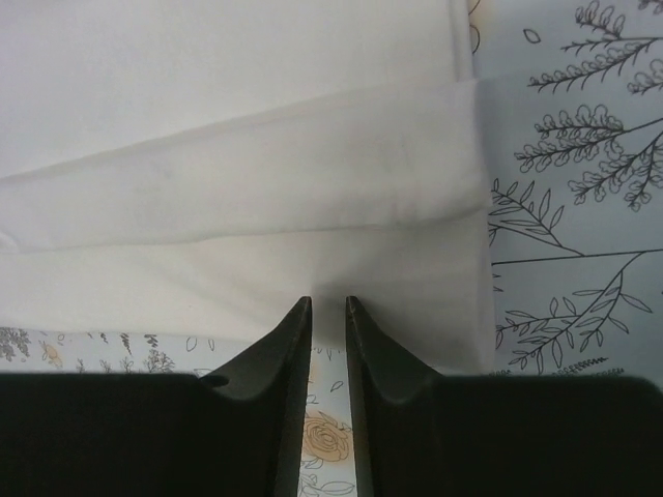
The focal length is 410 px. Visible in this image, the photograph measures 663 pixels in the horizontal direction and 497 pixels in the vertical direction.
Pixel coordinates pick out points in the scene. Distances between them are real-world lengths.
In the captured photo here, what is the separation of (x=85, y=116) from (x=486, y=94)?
0.160m

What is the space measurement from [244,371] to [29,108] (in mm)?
181

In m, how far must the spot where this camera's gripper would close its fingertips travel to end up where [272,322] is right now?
0.036

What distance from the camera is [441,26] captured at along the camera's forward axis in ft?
0.353

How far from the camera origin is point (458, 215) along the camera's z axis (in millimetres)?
126

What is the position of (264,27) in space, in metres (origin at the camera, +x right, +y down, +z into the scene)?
(-0.021, -0.071, 0.127)

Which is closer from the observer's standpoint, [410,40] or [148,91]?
[410,40]

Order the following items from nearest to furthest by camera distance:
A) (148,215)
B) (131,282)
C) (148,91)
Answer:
1. (148,91)
2. (148,215)
3. (131,282)

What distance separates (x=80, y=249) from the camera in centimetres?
20.5

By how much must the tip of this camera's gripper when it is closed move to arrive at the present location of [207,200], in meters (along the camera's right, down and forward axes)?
(-0.048, -0.040, 0.014)

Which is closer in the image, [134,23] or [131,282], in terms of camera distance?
[134,23]

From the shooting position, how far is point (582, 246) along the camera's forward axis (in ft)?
0.374

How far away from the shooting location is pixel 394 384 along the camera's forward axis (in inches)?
2.82

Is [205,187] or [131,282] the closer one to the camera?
[205,187]

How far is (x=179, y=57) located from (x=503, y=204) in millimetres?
120

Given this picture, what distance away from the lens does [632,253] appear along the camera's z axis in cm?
11.0

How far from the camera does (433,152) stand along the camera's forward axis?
12.2cm

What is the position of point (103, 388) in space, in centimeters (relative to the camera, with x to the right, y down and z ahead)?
(-1.9, 1.1, 3.3)

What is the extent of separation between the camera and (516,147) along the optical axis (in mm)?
111

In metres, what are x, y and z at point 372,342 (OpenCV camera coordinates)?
(0.010, 0.022, 0.098)

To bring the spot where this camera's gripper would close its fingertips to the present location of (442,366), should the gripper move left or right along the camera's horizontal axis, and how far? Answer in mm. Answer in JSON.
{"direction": "right", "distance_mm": 42}

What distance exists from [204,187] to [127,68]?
53 millimetres

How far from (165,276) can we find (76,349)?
106 millimetres

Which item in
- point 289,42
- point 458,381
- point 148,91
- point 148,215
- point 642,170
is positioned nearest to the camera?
point 458,381

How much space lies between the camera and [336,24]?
0.118m

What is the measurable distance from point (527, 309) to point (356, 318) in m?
0.055

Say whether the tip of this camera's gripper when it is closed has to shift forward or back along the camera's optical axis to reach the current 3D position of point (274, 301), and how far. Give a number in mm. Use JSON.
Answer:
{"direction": "forward", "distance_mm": 21}
